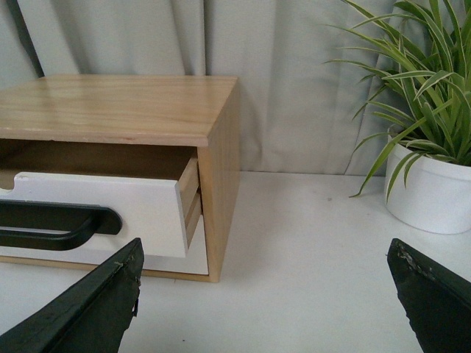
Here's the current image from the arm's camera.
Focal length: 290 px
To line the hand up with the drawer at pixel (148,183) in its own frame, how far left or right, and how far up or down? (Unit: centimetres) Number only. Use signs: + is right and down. [-7.7, 4.7]
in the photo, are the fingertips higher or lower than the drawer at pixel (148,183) lower
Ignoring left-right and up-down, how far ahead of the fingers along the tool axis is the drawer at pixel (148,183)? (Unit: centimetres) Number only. 12.0
